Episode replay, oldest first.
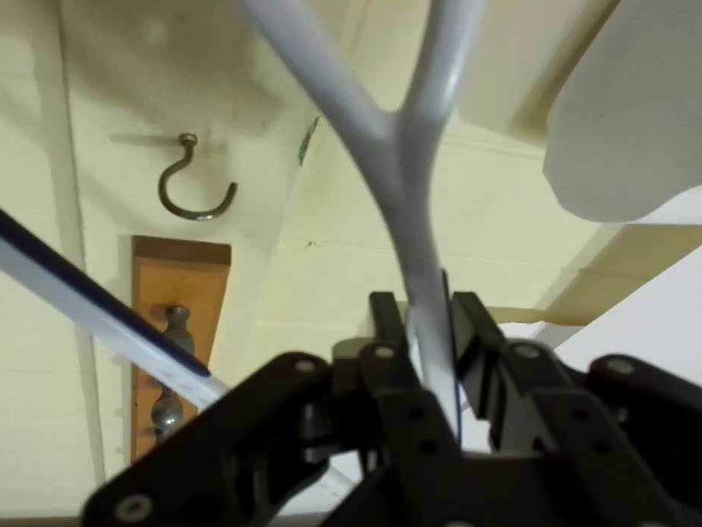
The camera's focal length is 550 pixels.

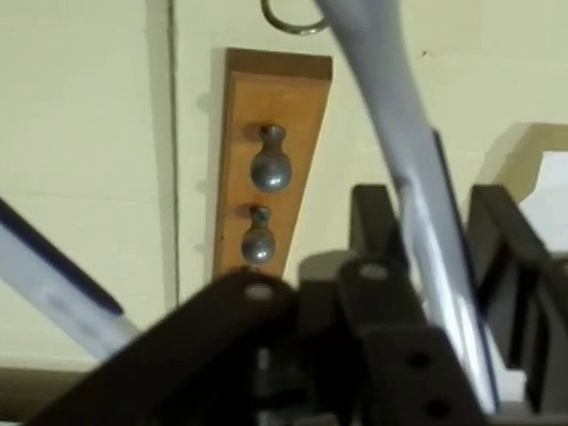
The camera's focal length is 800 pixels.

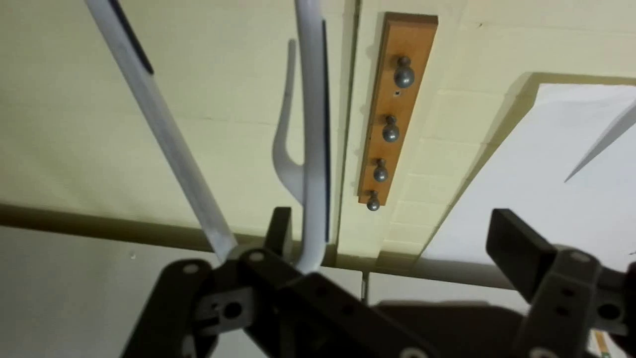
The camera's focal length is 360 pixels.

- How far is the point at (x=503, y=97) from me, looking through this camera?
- approximately 404 mm
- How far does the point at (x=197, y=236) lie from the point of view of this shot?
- approximately 863 mm
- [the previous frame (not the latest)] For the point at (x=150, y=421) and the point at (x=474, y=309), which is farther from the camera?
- the point at (x=474, y=309)
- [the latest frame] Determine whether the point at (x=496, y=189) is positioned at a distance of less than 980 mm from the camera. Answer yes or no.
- yes
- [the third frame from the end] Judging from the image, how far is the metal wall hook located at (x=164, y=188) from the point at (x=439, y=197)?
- approximately 146 mm
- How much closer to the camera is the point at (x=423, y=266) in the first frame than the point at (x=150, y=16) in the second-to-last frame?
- 185 mm
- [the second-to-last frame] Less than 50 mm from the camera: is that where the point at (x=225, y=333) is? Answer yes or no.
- no
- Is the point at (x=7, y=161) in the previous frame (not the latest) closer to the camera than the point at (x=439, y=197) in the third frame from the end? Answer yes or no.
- no
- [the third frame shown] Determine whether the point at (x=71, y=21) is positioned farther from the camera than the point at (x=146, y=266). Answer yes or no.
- no
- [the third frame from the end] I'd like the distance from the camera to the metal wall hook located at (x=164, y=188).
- approximately 190 mm
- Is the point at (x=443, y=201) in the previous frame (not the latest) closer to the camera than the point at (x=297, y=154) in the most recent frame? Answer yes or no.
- yes
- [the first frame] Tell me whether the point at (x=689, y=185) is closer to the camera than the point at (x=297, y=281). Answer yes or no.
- yes
